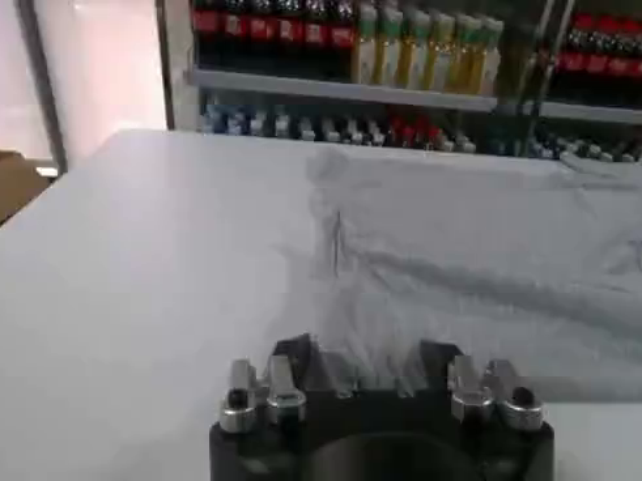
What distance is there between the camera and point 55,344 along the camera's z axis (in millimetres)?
225

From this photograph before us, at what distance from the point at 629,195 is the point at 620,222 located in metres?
0.094

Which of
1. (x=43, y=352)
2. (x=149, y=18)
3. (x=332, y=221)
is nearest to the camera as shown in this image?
(x=43, y=352)

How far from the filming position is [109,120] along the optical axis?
182.7 centimetres

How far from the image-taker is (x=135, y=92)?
1775mm

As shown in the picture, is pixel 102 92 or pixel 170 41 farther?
pixel 102 92

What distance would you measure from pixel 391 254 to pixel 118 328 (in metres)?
0.176

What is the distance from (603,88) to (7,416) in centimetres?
158.2

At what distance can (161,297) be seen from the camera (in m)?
0.263

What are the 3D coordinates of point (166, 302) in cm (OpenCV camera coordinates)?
(-9.1, 3.7, 26.0)

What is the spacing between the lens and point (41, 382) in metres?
0.205

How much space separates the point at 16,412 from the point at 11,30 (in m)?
1.965

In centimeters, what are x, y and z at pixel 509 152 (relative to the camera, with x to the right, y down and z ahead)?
(55.0, -25.8, 123.4)

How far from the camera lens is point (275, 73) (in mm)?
1192

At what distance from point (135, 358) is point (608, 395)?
9.77 inches

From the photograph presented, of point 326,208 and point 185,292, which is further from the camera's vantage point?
point 326,208

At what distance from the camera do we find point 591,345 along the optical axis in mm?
250

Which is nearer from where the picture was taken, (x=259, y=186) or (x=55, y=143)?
(x=259, y=186)

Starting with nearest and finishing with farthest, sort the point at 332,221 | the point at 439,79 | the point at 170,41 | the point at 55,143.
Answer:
1. the point at 332,221
2. the point at 170,41
3. the point at 439,79
4. the point at 55,143

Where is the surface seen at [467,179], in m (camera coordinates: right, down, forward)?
(0.162, -0.067, 0.469)

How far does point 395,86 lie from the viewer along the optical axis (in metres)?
1.224

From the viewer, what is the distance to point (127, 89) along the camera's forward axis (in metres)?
1.767

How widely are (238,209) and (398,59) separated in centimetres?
98.9
